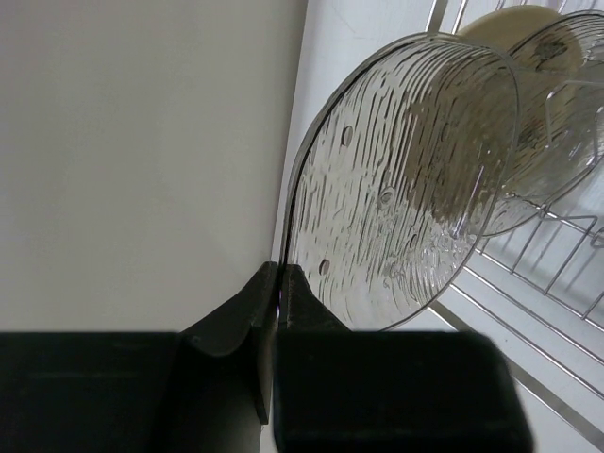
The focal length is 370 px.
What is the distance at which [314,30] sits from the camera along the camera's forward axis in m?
0.49

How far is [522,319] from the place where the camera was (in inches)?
13.71

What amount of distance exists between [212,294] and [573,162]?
56.8 centimetres

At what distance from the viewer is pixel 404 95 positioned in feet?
0.51

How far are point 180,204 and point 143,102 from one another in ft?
0.51

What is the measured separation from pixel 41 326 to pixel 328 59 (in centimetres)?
52.8

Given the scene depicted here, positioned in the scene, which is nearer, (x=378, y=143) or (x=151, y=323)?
(x=378, y=143)

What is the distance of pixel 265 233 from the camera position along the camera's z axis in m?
0.68

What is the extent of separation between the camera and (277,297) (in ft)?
0.36

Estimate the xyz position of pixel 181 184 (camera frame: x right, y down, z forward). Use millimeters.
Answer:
(-160, -65, 524)

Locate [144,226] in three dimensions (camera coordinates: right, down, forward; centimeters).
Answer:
(-21.2, -0.4, 52.3)

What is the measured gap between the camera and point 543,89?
0.806ft

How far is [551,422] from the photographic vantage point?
0.35 meters

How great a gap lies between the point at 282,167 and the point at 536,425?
0.47 m

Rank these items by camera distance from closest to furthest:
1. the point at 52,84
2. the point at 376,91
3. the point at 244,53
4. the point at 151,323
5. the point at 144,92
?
the point at 376,91, the point at 52,84, the point at 144,92, the point at 244,53, the point at 151,323

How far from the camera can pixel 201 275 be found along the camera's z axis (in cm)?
63.8

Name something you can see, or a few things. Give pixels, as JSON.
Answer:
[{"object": "clear plate", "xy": [406, 189]}]

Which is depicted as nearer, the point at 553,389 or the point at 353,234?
the point at 353,234
